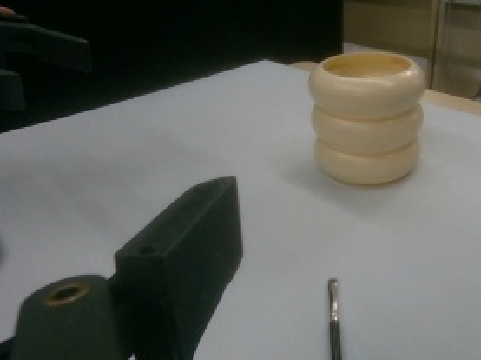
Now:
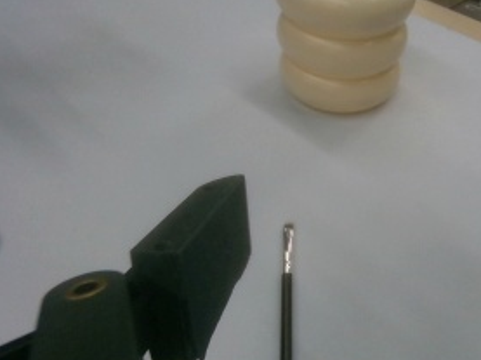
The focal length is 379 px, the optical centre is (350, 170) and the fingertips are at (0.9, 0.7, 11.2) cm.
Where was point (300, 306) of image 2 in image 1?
[347, 349]
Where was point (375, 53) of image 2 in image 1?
[397, 129]
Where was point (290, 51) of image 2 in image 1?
[323, 135]
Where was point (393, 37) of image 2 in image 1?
[410, 116]
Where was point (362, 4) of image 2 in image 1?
[381, 90]
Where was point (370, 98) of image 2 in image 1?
[396, 169]
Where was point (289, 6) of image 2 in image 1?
[321, 98]
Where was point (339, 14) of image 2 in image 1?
[363, 99]
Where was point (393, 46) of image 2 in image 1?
[411, 123]
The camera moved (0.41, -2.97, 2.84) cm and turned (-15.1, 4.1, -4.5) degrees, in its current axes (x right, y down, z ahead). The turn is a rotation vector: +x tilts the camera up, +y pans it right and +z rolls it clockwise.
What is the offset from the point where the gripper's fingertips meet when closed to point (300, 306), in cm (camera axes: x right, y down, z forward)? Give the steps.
Match in image 1: (347, 349)
Lens distortion: small
With the camera's turn undone = (347, 349) rotated by (15.1, -4.1, 4.5) degrees = (312, 237)
Shift in y = 237 - 306 = -69 px
Pixels from centre = 237 - 170 = 67 px
Depth = (focal length × move down - pixels from centre × move ahead) / shift = (379 × (-2.97) - 67 × 2.84) / (-69) = (-1125.63 - 190.28) / (-69) = -1315.91 / (-69) = 19.1 cm
Right of the camera = (x - centre x) × depth / focal length = (300 - 350) × 19.1 / 379 = -2.5 cm
Down from the camera = (y - centre y) × depth / focal length = (306 - 170) × 19.1 / 379 = 6.9 cm
From the fingertips = (right, down, depth) - fingertips = (-2.5, 6.9, 19.1) - (0.9, 0.7, 11.2) = (-3.4, 6.2, 7.9) cm
Between the fingers? no
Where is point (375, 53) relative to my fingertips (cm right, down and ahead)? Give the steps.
Match in image 1: (397, 129)
Lens distortion: small
With the camera's turn undone = (397, 129) rotated by (15.1, -4.1, 4.5) degrees = (379, 26)
Shift in y = 26 - 53 = -27 px
Pixels from centre = 26 - 170 = -144 px
Depth = (focal length × move down - pixels from centre × move ahead) / shift = (379 × (-2.97) - (-144) × 2.84) / (-27) = (-1125.63 - (-408.96)) / (-27) = -716.67 / (-27) = 26.5 cm
Right of the camera = (x - centre x) × depth / focal length = (375 - 350) × 26.5 / 379 = 1.7 cm
Down from the camera = (y - centre y) × depth / focal length = (53 - 170) × 26.5 / 379 = -8.2 cm
From the fingertips = (right, down, depth) - fingertips = (1.7, -8.2, 26.5) - (0.9, 0.7, 11.2) = (0.8, -8.9, 15.3) cm
Between the fingers? no
